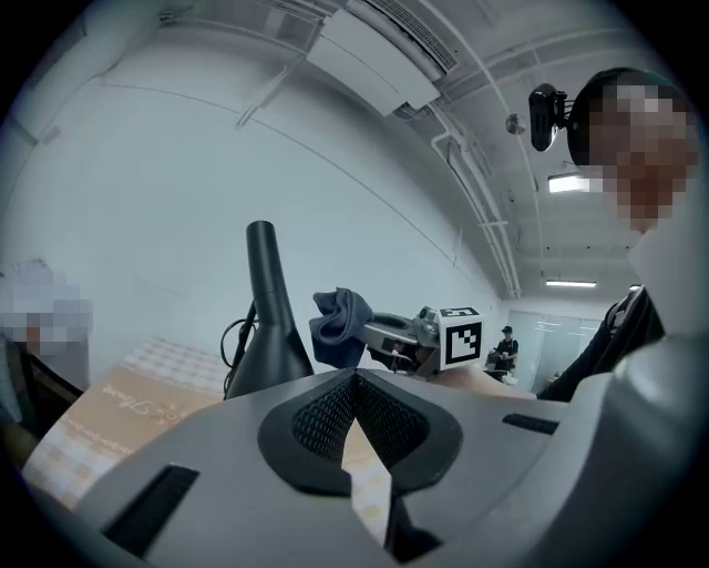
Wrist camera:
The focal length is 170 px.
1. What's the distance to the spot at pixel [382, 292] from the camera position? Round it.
139 cm
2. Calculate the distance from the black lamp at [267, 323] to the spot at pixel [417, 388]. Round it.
17 cm
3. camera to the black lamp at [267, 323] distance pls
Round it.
19 cm
